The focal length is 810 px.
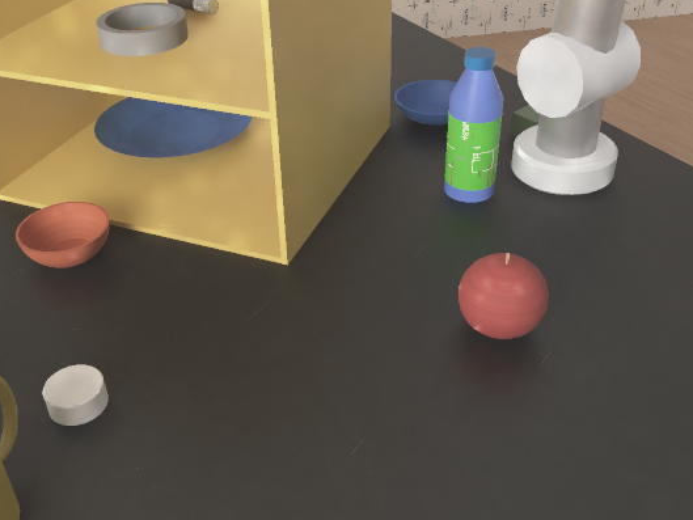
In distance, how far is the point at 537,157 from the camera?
2.917ft

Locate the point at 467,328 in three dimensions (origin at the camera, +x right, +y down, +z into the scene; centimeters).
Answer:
(10.6, 6.0, 72.0)

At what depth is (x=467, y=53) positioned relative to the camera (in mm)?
811

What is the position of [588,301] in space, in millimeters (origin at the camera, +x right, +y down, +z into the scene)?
(219, 38, 747)

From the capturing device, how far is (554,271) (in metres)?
0.783

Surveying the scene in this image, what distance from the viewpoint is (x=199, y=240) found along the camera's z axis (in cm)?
82.5

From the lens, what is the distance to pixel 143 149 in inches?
38.08

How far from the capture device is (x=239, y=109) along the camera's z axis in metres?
0.712

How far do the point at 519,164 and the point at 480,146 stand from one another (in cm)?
8.4

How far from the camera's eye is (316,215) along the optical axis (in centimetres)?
84.6

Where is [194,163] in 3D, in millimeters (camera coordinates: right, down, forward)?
(-181, -116, 953)

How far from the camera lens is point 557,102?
83.9 centimetres

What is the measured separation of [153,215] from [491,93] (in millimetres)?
377

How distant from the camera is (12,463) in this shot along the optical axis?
603 millimetres
